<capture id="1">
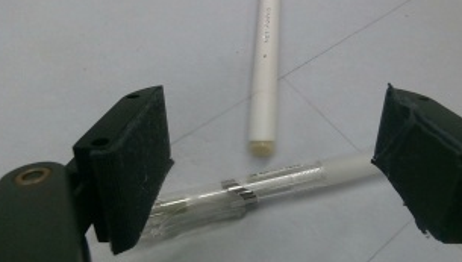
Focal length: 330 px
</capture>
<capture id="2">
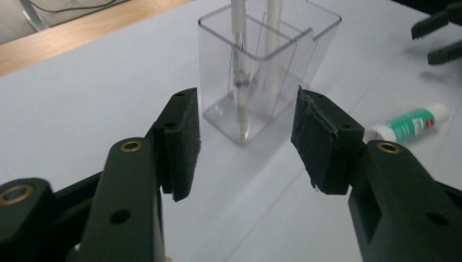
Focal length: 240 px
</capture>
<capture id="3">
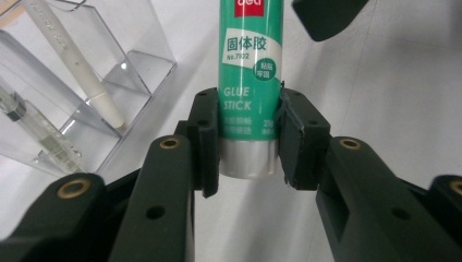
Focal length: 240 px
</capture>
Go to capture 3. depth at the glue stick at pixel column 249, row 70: 7.6 centimetres
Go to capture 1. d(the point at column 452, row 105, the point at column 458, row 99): 0.6 centimetres
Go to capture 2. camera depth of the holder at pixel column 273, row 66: 15.8 centimetres
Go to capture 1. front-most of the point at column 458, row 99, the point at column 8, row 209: the point at column 8, row 209
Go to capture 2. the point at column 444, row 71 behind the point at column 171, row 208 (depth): 13.9 centimetres
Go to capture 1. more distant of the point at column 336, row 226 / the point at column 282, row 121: the point at column 282, row 121
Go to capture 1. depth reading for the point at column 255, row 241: 13.2 centimetres
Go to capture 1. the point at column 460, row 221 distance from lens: 7.4 centimetres
